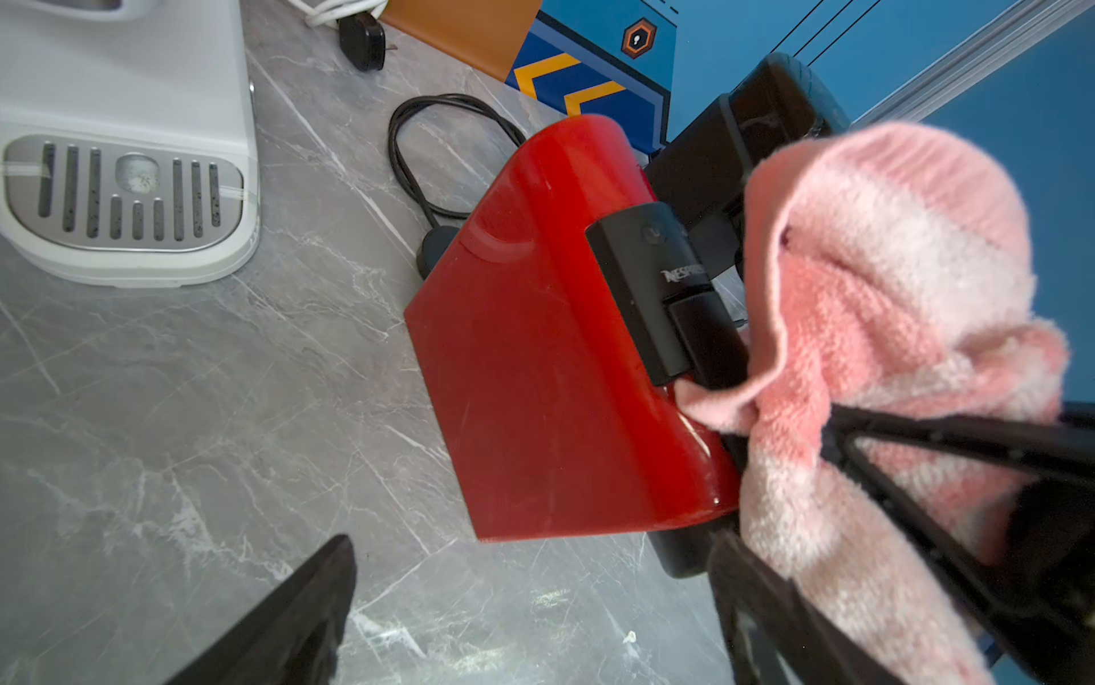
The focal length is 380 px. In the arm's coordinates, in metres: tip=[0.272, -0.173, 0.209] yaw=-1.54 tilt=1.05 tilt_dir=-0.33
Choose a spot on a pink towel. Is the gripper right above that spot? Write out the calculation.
Pink towel: pixel (891, 279)
Spot straight below the gripper: (373, 552)
Error right in the picture: about 0.080 m
Error up in the picture: about 0.065 m
Picture right, in the arm's axes = (cos(yaw), sin(yaw)) = (cos(-1.54), sin(-1.54)) = (0.031, -1.000)
Picture up, in the arm's axes = (-sin(yaw), cos(yaw)) = (1.000, 0.031)
Move = error right * picture right + error up * picture up = 0.080 * (0.031, -1.000) + 0.065 * (1.000, 0.031) = (0.067, -0.078) m
Goal = tip + move = (0.272, -0.173) + (0.067, -0.078) = (0.339, -0.251) m
Distance to move = sqrt(0.067^2 + (-0.078)^2) = 0.103 m
Lined up (within 0.02 m)? 0.103 >= 0.02, so no
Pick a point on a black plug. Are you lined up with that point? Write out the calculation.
Black plug: pixel (363, 46)
Spot straight below the gripper: (373, 552)
Error right in the picture: about -0.087 m
Error up in the picture: about 0.396 m
Picture right, in the arm's axes = (cos(yaw), sin(yaw)) = (cos(-1.54), sin(-1.54)) = (0.031, -1.000)
Picture up, in the arm's axes = (-sin(yaw), cos(yaw)) = (1.000, 0.031)
Move = error right * picture right + error up * picture up = -0.087 * (0.031, -1.000) + 0.396 * (1.000, 0.031) = (0.393, 0.099) m
Goal = tip + move = (0.272, -0.173) + (0.393, 0.099) = (0.665, -0.074) m
Distance to move = sqrt(0.393^2 + 0.099^2) = 0.405 m
Lined up (within 0.02 m)? 0.405 >= 0.02, so no
